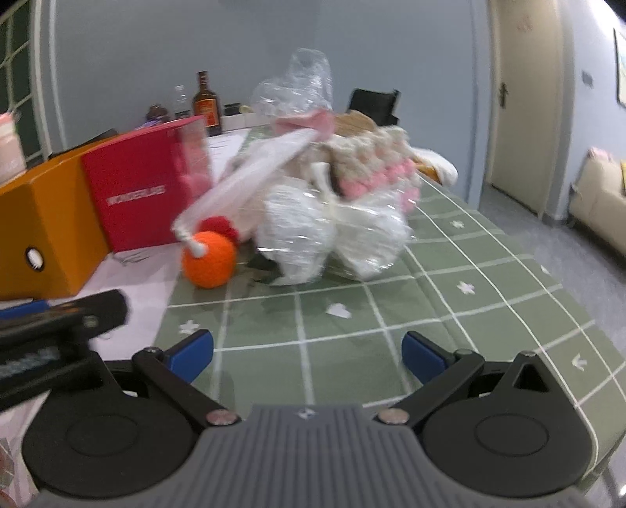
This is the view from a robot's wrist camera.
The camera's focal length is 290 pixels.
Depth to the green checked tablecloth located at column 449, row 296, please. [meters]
approx. 0.195 meters
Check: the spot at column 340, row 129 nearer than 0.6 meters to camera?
yes
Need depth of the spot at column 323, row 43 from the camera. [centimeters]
approx. 96.1 centimeters
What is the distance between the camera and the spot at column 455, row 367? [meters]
approx. 0.080 meters
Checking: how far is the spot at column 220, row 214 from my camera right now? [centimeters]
approx. 23.1 centimeters
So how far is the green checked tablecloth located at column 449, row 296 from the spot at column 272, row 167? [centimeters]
approx. 17.7 centimeters
